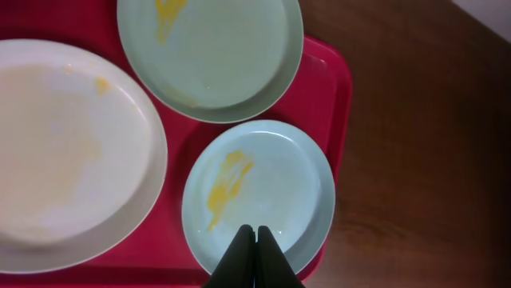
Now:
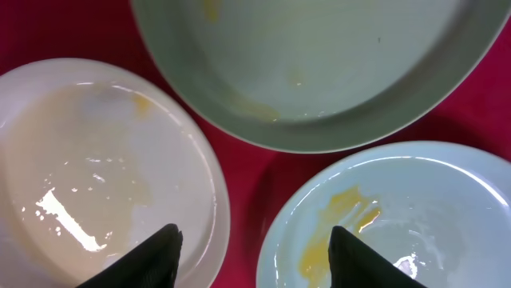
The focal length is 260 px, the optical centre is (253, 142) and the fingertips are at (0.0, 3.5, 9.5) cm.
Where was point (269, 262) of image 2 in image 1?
[188, 201]
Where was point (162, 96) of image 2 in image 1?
[125, 80]
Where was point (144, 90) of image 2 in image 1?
[109, 74]
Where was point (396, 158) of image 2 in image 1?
[260, 132]
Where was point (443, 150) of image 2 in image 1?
[282, 126]
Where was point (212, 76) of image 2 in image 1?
[160, 76]
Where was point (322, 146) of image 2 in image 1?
[223, 120]
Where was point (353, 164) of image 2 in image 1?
[239, 133]
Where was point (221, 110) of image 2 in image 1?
[165, 94]
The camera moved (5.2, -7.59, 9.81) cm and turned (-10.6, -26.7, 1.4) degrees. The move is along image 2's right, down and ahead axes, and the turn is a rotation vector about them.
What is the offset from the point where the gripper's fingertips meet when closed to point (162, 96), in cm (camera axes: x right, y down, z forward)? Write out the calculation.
Same point in image 1: (125, 80)
Lens distortion: small
Corrected for the turn = (125, 80) rotated by (10.6, 26.7, -1.4) degrees = (250, 37)
Shift in x = 250 − 162 = 88 px
Pixels from centre = 250 − 253 = -3 px
Depth = (focal length × move right − pixels from centre × move ahead) / shift = (260 × 5.2 − (-3) × 9.81) / 88 = (1352 − (-29.43)) / 88 = 1381.43 / 88 = 15.7 cm
Right of the camera = (x − centre x) × depth / focal length = (162 − 253) × 15.7 / 260 = -5.5 cm
Down from the camera = (y − centre y) × depth / focal length = (96 − 142) × 15.7 / 260 = -2.8 cm
Offset = (right, down, depth) − fingertips = (-5.5, -2.8, 15.7) − (0.0, 3.5, 9.5) = (-5.5, -6.3, 6.2) cm
Is that point where the fingertips would close? no
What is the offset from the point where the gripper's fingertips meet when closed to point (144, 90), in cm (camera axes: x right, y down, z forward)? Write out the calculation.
Same point in image 1: (109, 74)
Lens distortion: small
Corrected for the turn = (109, 74) rotated by (10.6, 26.7, -1.4) degrees = (237, 34)
Shift in x = 237 − 144 = 93 px
Pixels from centre = 237 − 253 = -16 px
Depth = (focal length × move right − pixels from centre × move ahead) / shift = (260 × 5.2 − (-16) × 9.81) / 93 = (1352 − (-156.96)) / 93 = 1508.96 / 93 = 16.2 cm
Right of the camera = (x − centre x) × depth / focal length = (144 − 253) × 16.2 / 260 = -6.8 cm
Down from the camera = (y − centre y) × depth / focal length = (90 − 142) × 16.2 / 260 = -3.2 cm
Offset = (right, down, depth) − fingertips = (-6.8, -3.2, 16.2) − (0.0, 3.5, 9.5) = (-6.8, -6.7, 6.7) cm
Is that point where the fingertips would close? no
